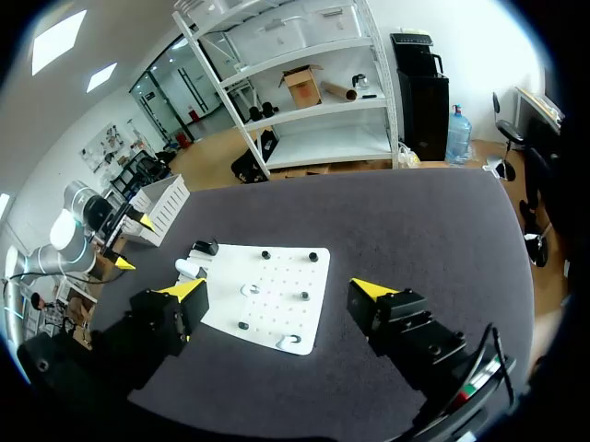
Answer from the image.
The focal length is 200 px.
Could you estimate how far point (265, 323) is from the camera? 0.24 metres
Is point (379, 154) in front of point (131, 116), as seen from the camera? yes
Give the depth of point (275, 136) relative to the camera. 1.99 metres
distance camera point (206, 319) 0.28 metres
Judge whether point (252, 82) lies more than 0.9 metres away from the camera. yes
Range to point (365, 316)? 0.08 metres
